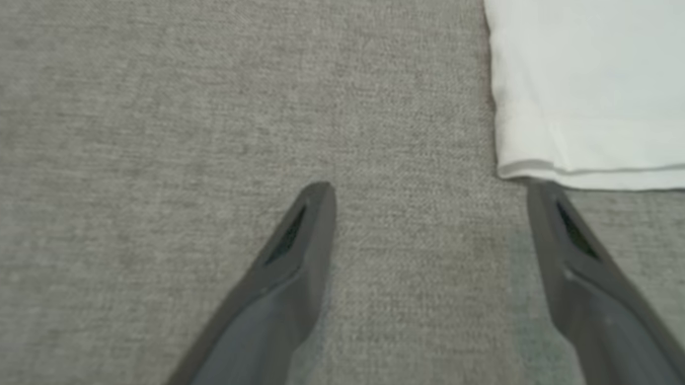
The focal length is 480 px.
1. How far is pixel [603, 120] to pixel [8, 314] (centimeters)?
14.0 cm
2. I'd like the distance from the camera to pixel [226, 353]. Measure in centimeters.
7.2 cm
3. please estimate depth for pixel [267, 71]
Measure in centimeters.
13.2 cm
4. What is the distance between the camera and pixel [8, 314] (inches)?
4.1 in
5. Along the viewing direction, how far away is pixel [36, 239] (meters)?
0.110 m
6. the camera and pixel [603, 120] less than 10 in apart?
yes
